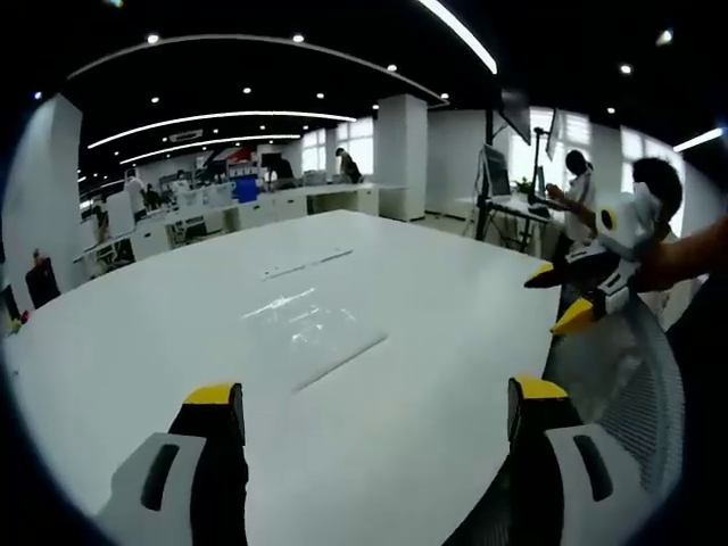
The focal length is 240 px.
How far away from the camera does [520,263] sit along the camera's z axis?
2.155 feet

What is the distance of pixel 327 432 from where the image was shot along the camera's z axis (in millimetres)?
213

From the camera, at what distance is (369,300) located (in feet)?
1.528

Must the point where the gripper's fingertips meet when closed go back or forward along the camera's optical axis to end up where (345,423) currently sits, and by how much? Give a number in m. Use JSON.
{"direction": "forward", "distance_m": 0.101}

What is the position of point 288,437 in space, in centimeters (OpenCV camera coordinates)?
(-8.7, 17.2, 20.1)

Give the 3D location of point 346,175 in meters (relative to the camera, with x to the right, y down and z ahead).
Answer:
(-0.492, -1.955, 4.490)

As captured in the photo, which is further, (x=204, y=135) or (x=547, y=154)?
(x=204, y=135)

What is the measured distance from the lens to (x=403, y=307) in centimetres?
44.3

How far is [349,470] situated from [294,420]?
0.086 m

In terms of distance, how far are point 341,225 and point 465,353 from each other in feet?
2.730

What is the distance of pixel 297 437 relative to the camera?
0.204 meters

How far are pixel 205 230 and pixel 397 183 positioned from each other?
3.802m

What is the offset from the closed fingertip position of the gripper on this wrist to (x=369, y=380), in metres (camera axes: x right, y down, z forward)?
(0.000, 0.083, 0.161)

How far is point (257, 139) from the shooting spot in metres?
5.621

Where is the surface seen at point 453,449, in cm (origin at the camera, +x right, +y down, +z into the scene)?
(8.4, 17.9, 18.8)

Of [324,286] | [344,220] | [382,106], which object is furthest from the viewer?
[382,106]

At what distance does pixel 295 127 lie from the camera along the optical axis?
6.007 m

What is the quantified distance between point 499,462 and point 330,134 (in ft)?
24.134

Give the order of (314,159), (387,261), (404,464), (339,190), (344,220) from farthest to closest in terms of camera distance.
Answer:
(314,159) > (339,190) > (344,220) > (387,261) > (404,464)

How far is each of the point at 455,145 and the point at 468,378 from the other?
5285mm

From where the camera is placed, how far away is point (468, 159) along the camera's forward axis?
14.138 feet

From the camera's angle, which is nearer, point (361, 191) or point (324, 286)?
point (324, 286)

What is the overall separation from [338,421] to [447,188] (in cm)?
531.2

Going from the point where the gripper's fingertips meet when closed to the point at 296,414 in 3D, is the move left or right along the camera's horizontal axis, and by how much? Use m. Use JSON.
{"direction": "left", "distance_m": 0.082}

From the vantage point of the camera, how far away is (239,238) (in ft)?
2.937

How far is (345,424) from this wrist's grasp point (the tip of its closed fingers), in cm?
15.2
